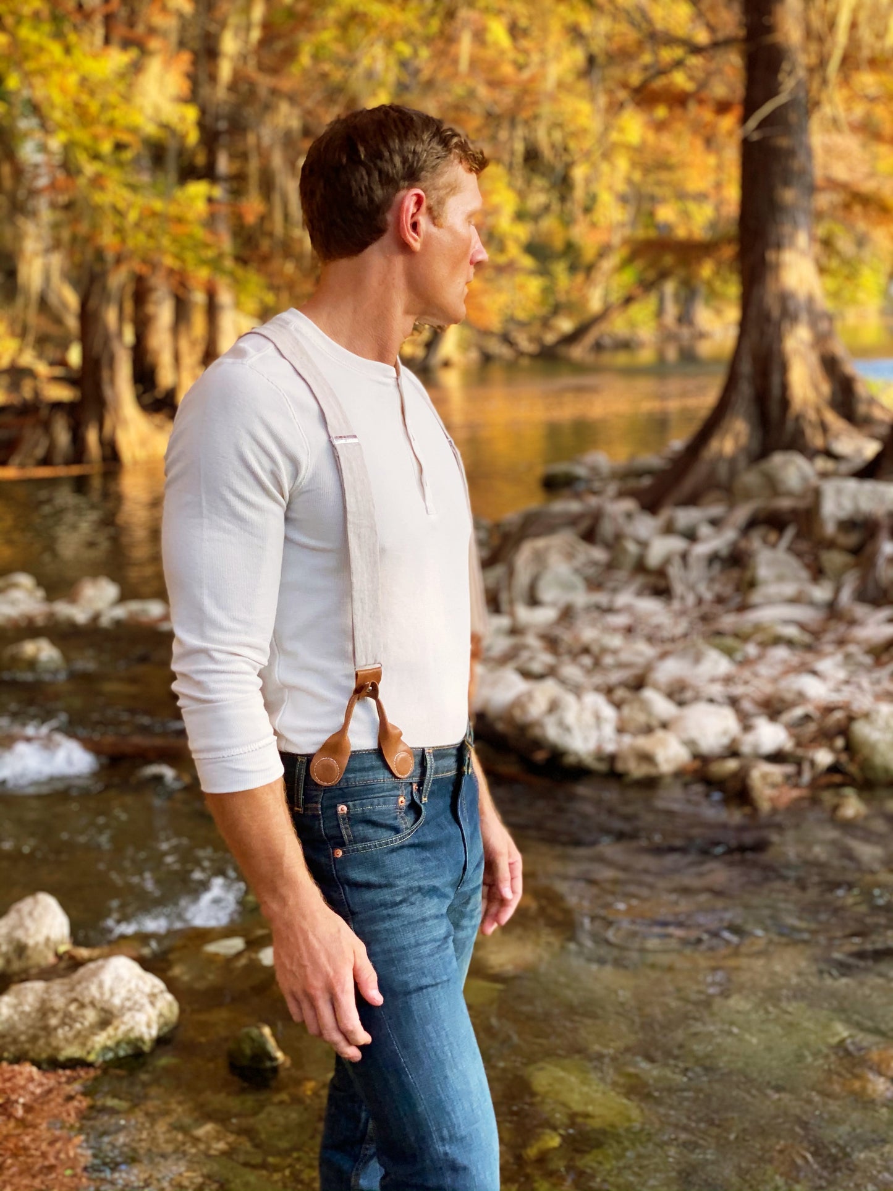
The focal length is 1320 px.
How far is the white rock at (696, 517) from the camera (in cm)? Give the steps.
Edge pixels: (665, 520), (724, 516)
Real size: about 37.8 cm
Size in the image = sqrt((724 - 665)^2 + (520 - 516)^2) = 59 px
Distance from the camera = focal length * real size / size in the image = 1320 * 37.8 / 59 = 845.7 cm
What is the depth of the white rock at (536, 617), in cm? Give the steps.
Edge pixels: (512, 614), (558, 616)
Real size: about 25.8 cm
Size in the image = sqrt((558 - 512)^2 + (616 - 614)^2) = 46 px
Distance from the camera = focal length * real size / size in the image = 1320 * 25.8 / 46 = 740.3 cm
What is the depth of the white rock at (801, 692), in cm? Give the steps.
Edge pixels: (773, 695), (829, 688)
Real size: about 24.2 cm
Size in the image = sqrt((829 - 773)^2 + (695 - 688)^2) = 56 px
Distance from the camera = focal length * real size / size in the image = 1320 * 24.2 / 56 = 570.4 cm
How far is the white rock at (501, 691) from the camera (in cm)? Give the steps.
Edge pixels: (514, 669), (476, 712)
Real size: about 26.3 cm
Size in the image = sqrt((514 - 476)^2 + (712 - 669)^2) = 57 px
Distance from the camera = focal length * real size / size in the image = 1320 * 26.3 / 57 = 609.1 cm
